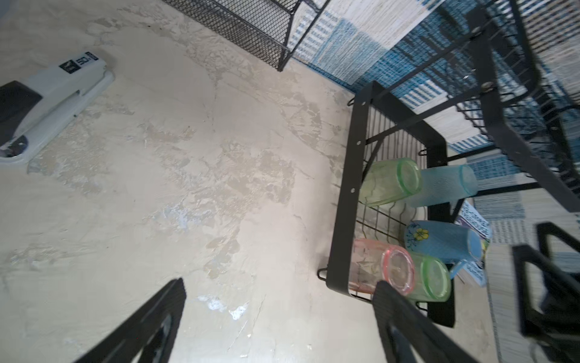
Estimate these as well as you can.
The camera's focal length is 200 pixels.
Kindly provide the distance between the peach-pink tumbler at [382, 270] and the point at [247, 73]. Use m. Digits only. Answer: 0.385
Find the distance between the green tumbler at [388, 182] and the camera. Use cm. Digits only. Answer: 35.7
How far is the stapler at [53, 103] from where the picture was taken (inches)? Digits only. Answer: 8.9
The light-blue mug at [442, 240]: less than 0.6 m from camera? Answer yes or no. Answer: Yes
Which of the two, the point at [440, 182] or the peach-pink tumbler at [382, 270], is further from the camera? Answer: point at [440, 182]
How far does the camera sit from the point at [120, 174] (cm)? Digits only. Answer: 26.6
